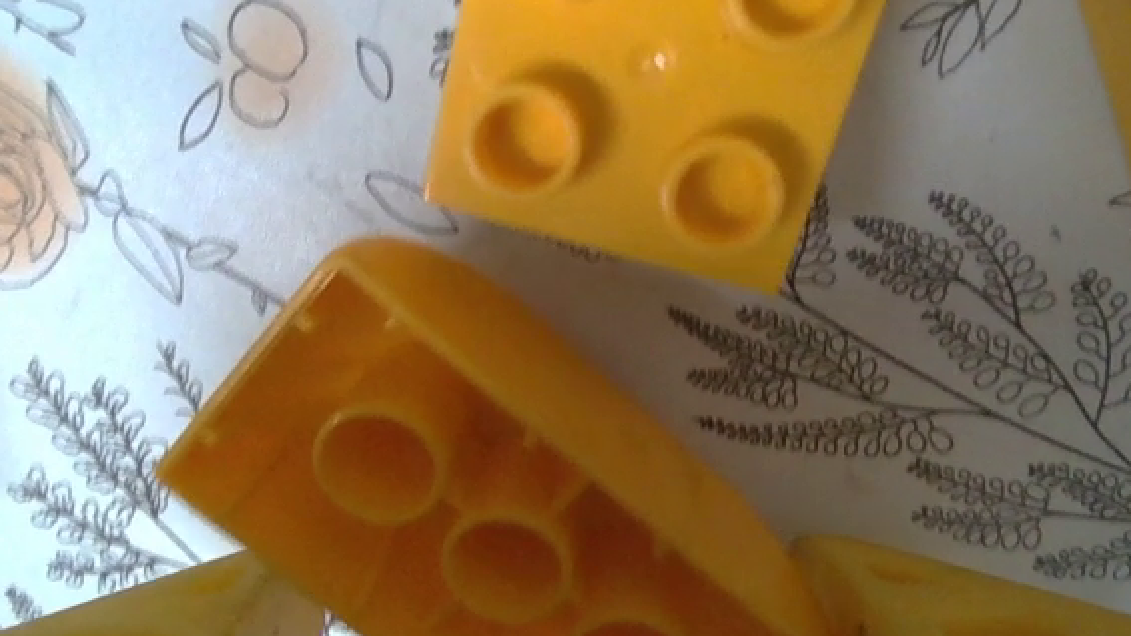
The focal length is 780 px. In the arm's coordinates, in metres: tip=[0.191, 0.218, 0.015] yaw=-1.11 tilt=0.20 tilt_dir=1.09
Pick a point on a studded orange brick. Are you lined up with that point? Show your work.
Studded orange brick: at (689, 22)
Where the gripper would land: (554, 575)
Offset right in the picture ≈ 0.013 m
Offset up in the picture ≈ 0.063 m
Picture right, in the arm's axes = (cos(yaw), sin(yaw)) = (cos(-1.11), sin(-1.11)) = (0.445, -0.896)
Picture up, in the arm's axes = (-sin(yaw), cos(yaw)) = (0.896, 0.445)
Move = offset right × picture right + offset up × picture up = 0.013 × (0.445, -0.896) + 0.063 × (0.896, 0.445) = (0.062, 0.016) m
Goal = tip + move = (0.191, 0.218) + (0.062, 0.016) = (0.253, 0.234) m
Distance to move = √(0.062² + 0.016²) = 0.064 m
Lined up (within 0.02 m)? 0.064 ≥ 0.02, so no
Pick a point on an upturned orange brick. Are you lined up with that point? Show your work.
Upturned orange brick: at (501, 541)
Where the gripper would land: (554, 575)
Offset right in the picture ≈ -0.003 m
Offset up in the picture ≈ 0.015 m
Picture right, in the arm's axes = (cos(yaw), sin(yaw)) = (cos(-1.11), sin(-1.11)) = (0.445, -0.896)
Picture up, in the arm's axes = (-sin(yaw), cos(yaw)) = (0.896, 0.445)
Move = offset right × picture right + offset up × picture up = -0.003 × (0.445, -0.896) + 0.015 × (0.896, 0.445) = (0.012, 0.009) m
Goal = tip + move = (0.191, 0.218) + (0.012, 0.009) = (0.203, 0.227) m
Distance to move = √(0.012² + 0.009²) = 0.015 m
Lined up (within 0.02 m)? 0.015 < 0.02, so yes
